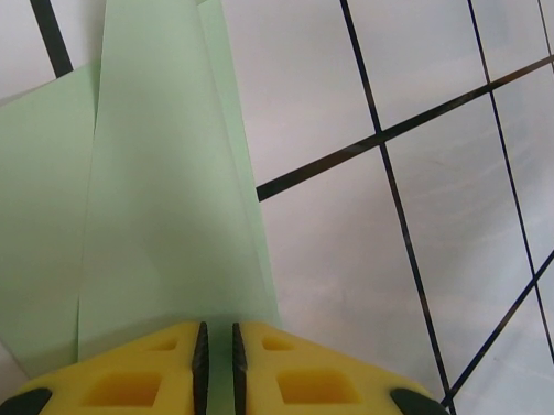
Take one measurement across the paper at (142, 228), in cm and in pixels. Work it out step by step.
True size ≈ 6.9 cm
Edges: (8, 347), (244, 138)
Apparent size = √((244 − 8)² + (347 − 138)²) = 315 px
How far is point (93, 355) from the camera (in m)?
0.08
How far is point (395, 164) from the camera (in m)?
0.15
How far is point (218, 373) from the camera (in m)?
0.10
